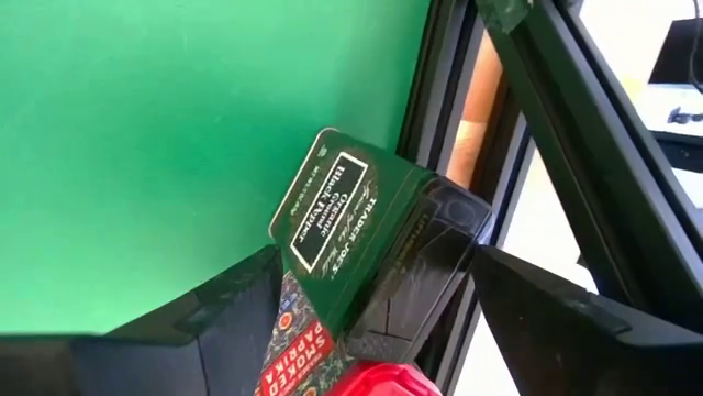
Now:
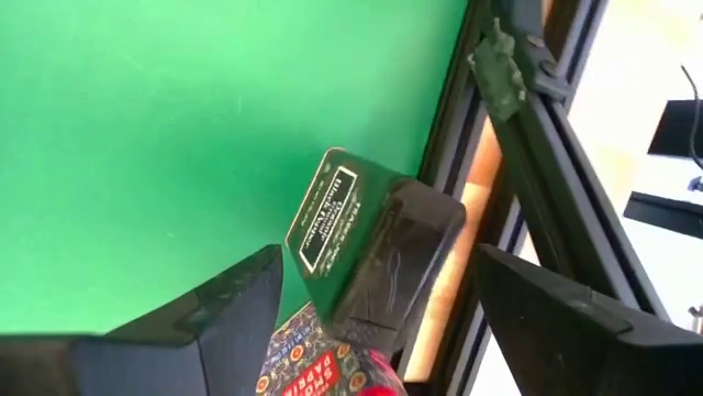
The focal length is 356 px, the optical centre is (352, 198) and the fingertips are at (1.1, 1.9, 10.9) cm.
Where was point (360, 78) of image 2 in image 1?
out of view
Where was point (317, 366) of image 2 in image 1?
[308, 334]
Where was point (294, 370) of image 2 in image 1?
[284, 339]
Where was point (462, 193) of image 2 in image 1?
[456, 132]
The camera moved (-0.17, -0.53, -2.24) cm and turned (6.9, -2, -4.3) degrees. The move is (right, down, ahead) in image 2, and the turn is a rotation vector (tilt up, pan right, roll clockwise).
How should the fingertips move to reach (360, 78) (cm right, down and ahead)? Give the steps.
In image 1: out of view, so can't triangulate
Depth by eye ≈ 17.5 cm
Right of the camera = (x - centre x) * depth / focal length = (360 - 352) * 17.5 / 356 = 0.4 cm
Down from the camera = (y - centre y) * depth / focal length = (78 - 198) * 17.5 / 356 = -5.9 cm
Offset = (right, down, depth) - fingertips = (0.4, -5.9, 17.5) - (1.1, 1.9, 10.9) = (-0.7, -7.8, 6.6) cm
Is that point where the fingertips would close? no
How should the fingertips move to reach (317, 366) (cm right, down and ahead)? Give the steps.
In image 1: (308, 334)
Lens distortion: small
Without the rotation = (308, 334) rotated by (-6.9, 2, 4.3) degrees = (306, 381)
Disparity in y = 381 - 366 = 15 px
Pixels from centre = 381 - 198 = 183 px
Depth = (focal length * move down - pixels from centre * move ahead) / disparity = (356 * (-0.53) - 183 * (-2.24)) / 15 = (-188.68 - (-409.92)) / 15 = 221.24 / 15 = 14.7 cm
Right of the camera = (x - centre x) * depth / focal length = (317 - 352) * 14.7 / 356 = -1.4 cm
Down from the camera = (y - centre y) * depth / focal length = (366 - 198) * 14.7 / 356 = 6.9 cm
Offset = (right, down, depth) - fingertips = (-1.4, 6.9, 14.7) - (1.1, 1.9, 10.9) = (-2.5, 5.0, 3.8) cm
Is that point where the fingertips would close? no
